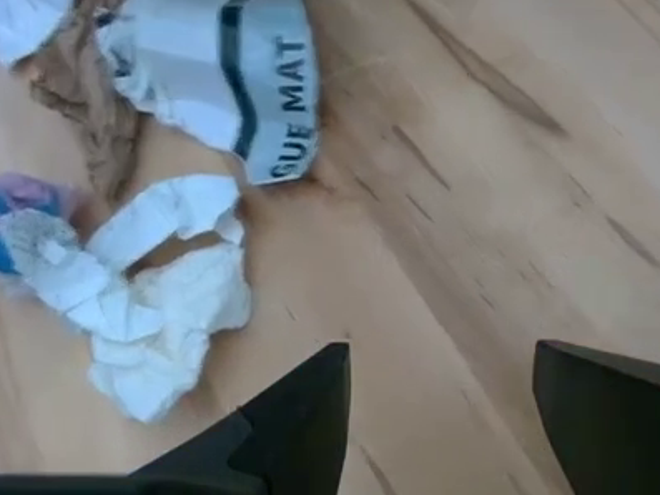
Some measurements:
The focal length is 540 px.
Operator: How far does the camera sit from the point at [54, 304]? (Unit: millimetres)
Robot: 210
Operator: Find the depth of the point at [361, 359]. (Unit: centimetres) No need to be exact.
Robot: 20
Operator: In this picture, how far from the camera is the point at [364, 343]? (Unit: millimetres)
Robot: 198
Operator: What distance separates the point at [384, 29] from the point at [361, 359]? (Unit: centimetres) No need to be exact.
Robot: 14
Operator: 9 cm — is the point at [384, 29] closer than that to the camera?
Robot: no
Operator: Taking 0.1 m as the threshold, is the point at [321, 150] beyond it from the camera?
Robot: yes
